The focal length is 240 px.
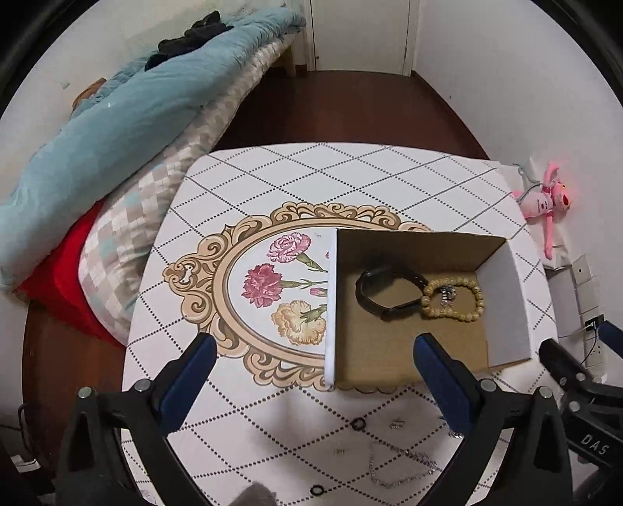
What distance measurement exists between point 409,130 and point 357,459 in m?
1.384

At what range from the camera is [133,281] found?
11.11 inches

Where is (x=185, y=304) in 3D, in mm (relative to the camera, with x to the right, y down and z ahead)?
(-146, 45, 240)

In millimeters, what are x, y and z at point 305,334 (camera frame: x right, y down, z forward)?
(-9, 67, 221)

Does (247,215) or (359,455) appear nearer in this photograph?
(359,455)

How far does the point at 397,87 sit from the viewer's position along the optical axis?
4.552 ft

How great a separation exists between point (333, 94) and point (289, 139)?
62.8cm

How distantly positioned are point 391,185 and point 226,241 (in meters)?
0.226

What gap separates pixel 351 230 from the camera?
188 mm

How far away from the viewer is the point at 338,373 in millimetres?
201

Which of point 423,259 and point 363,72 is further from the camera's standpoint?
point 363,72

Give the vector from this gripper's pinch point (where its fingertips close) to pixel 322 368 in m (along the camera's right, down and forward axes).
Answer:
(0.008, 0.061, 0.075)

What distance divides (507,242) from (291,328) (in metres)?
0.230

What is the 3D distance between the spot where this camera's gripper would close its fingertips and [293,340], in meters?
0.097

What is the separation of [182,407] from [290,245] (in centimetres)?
21.4

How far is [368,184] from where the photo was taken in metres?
0.303

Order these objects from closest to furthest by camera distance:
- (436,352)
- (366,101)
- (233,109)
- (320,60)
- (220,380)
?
(436,352), (220,380), (233,109), (366,101), (320,60)

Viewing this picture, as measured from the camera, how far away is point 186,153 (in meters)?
0.383

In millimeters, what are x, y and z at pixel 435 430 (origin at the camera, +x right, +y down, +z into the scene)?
(117, 160, 167)

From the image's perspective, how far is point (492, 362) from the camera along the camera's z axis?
181mm

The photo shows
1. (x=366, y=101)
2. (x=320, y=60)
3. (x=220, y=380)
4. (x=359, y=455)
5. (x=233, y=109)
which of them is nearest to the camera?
(x=359, y=455)

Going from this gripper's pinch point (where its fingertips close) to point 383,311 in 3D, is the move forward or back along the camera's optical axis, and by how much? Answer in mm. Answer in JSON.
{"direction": "forward", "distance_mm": 78}

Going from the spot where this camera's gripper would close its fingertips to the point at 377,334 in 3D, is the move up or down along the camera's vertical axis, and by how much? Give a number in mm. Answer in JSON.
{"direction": "down", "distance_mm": 32}

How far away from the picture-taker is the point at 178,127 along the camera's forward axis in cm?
36.2

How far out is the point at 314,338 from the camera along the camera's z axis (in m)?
0.219

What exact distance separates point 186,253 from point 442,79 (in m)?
1.838

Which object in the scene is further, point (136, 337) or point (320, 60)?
point (320, 60)
